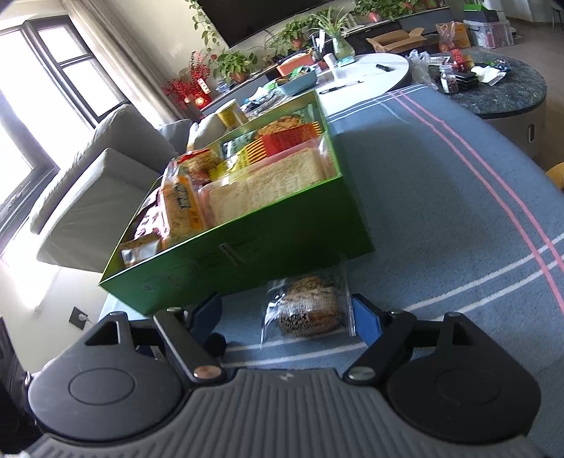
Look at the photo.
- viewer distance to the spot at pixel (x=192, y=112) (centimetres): 211.1
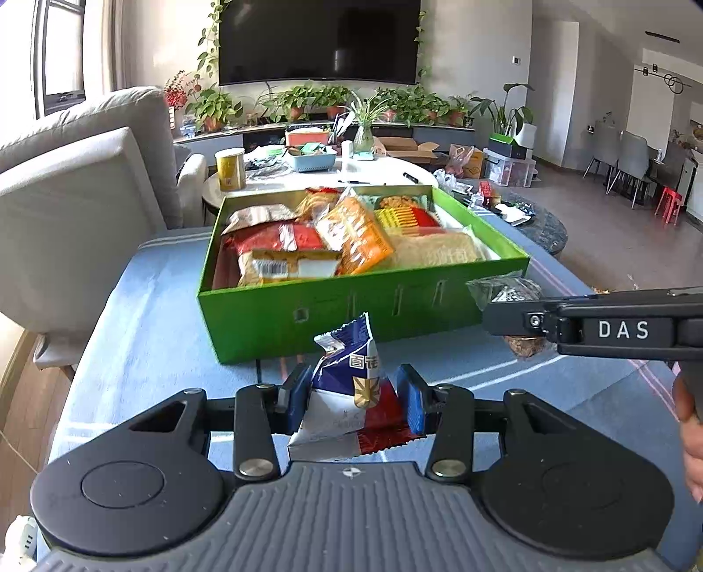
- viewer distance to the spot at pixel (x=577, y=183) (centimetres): 307.7
